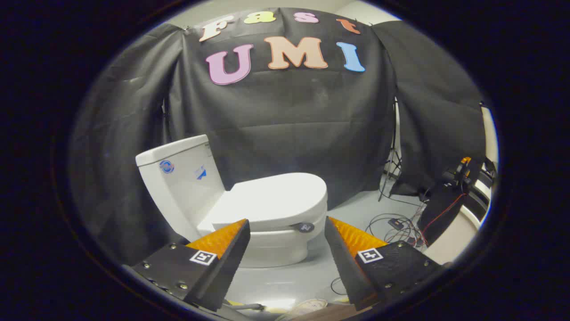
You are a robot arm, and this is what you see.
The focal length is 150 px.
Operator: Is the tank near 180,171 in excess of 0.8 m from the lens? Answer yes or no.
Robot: No.
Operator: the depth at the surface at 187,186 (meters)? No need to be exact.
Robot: 0.41
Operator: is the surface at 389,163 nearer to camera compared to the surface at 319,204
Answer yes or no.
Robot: No.
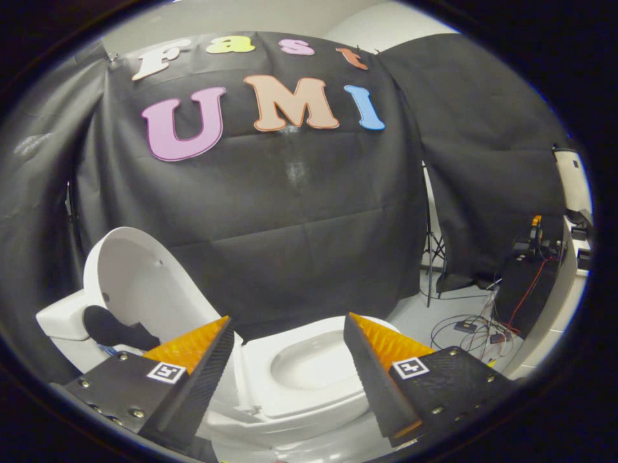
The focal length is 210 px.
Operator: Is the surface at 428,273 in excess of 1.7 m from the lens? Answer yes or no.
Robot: No.
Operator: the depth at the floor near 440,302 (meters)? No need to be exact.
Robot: 1.05
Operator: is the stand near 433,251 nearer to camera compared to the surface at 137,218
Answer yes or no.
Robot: No.
